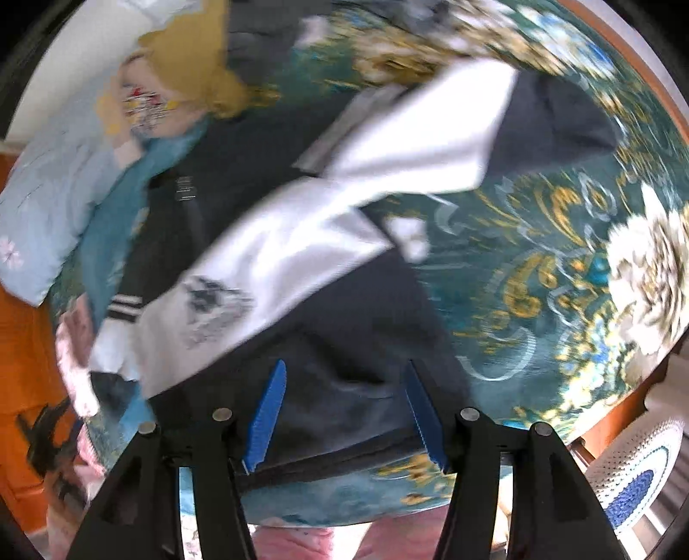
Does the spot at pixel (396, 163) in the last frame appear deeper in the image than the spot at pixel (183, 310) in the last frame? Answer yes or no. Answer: no
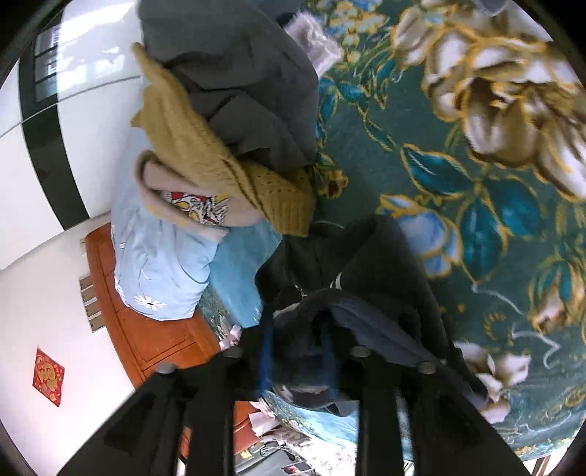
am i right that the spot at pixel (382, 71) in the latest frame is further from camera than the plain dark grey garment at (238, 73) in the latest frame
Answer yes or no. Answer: no
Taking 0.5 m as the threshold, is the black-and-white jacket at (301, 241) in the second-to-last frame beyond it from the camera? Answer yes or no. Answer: no
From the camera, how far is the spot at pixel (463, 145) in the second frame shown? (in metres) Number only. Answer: 0.109
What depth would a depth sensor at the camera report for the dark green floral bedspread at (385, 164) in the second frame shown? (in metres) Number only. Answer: 0.167
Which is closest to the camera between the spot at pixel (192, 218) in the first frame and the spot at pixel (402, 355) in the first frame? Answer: spot at pixel (402, 355) in the first frame
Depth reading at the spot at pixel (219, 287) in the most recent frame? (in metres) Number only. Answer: 0.684
